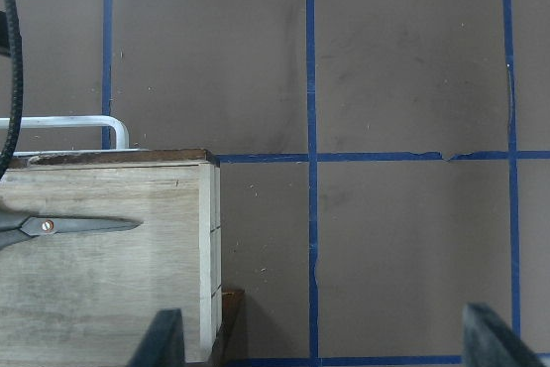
In the plane at right angles to the fingers, the tool must move to align with the white bar handle by 19.2cm left and 5.9cm up.
The gap from the gripper tips to the scissors @ (2, 228) is around 36.6cm.
The fingertips would draw level with the white bar handle after a forward move of 24.4cm.
